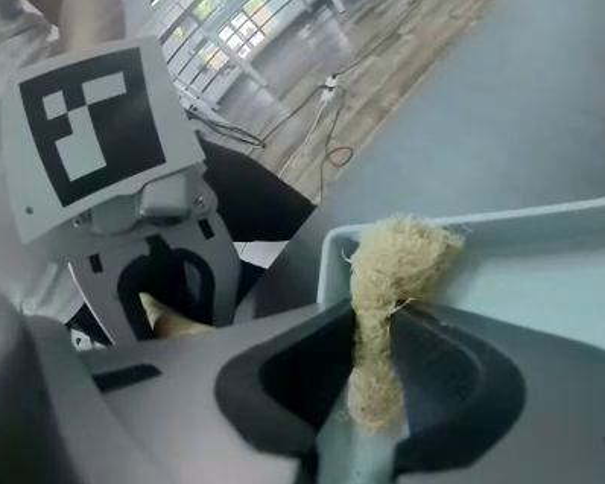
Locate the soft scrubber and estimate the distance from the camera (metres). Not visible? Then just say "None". <397, 253>, 0.102 metres
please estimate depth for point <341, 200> 0.170 metres
